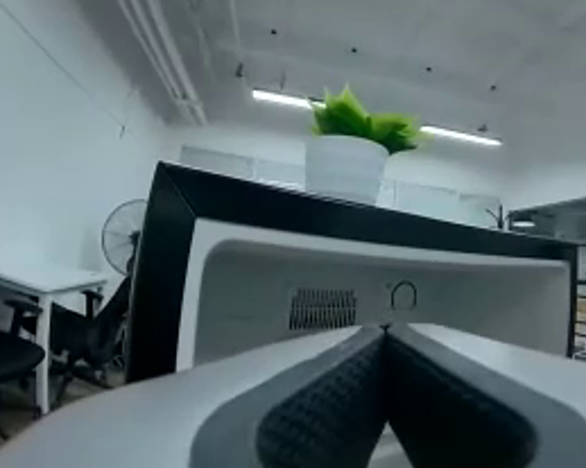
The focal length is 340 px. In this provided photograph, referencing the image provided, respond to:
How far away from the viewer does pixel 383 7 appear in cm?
288.0

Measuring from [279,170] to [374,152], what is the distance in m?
4.820

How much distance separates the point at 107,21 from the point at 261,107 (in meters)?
2.823

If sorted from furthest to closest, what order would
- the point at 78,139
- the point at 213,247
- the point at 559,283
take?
the point at 78,139 > the point at 559,283 > the point at 213,247

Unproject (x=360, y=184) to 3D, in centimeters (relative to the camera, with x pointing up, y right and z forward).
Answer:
(5.6, 7.7, 38.5)

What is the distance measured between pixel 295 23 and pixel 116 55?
1.940m

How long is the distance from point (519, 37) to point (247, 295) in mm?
3937

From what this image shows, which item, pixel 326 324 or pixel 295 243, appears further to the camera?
pixel 326 324

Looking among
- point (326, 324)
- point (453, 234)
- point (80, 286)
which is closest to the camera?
point (453, 234)

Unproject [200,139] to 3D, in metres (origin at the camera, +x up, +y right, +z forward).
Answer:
(1.372, -1.421, 5.052)

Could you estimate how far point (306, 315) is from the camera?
40.9 centimetres

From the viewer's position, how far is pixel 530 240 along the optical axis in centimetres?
26.4

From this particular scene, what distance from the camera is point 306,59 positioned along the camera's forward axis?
415.7cm

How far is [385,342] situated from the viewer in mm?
106

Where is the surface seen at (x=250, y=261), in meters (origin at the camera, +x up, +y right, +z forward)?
(-0.030, -0.046, 0.382)

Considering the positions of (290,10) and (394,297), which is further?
(290,10)

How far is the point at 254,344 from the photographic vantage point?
0.386 meters

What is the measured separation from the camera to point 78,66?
246.4 cm

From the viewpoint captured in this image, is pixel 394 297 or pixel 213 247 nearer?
pixel 213 247

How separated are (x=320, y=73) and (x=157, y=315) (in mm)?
4842

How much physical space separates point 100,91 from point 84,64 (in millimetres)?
370

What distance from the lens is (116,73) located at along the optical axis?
120.42 inches

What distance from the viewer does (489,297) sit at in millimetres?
390
